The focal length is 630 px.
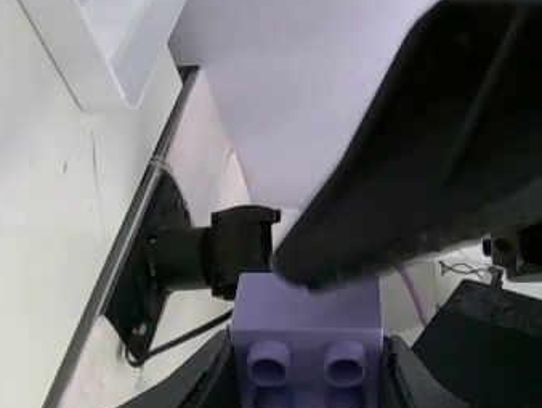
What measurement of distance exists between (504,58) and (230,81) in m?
0.714

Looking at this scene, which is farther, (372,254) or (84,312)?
(84,312)

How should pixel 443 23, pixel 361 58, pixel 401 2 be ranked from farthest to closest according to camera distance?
pixel 361 58 > pixel 401 2 > pixel 443 23

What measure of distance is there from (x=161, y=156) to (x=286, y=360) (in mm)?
583

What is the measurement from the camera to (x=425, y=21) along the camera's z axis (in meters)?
0.146

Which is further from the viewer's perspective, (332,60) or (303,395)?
(332,60)

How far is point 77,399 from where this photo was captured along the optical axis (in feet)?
1.632

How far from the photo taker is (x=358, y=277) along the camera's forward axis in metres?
0.113

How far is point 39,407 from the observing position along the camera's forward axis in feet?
1.505

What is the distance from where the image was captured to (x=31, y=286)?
0.468 metres

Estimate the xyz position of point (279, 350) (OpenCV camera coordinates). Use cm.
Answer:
(0.2, 3.0, 12.5)

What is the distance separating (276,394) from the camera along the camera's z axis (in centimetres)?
13.3

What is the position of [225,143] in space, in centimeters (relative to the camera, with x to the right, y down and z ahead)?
(-6.0, -8.0, 88.0)

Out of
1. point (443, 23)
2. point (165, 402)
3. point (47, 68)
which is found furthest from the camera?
point (47, 68)

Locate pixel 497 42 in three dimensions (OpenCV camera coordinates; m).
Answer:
(0.051, -0.036, 0.140)

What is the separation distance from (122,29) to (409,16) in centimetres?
32.0

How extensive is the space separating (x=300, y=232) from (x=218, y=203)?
716 millimetres

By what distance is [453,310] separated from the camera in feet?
0.613

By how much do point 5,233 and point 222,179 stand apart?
426 mm

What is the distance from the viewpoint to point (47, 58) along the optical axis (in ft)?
1.706

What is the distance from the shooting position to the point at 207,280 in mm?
609

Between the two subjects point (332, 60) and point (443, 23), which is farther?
point (332, 60)
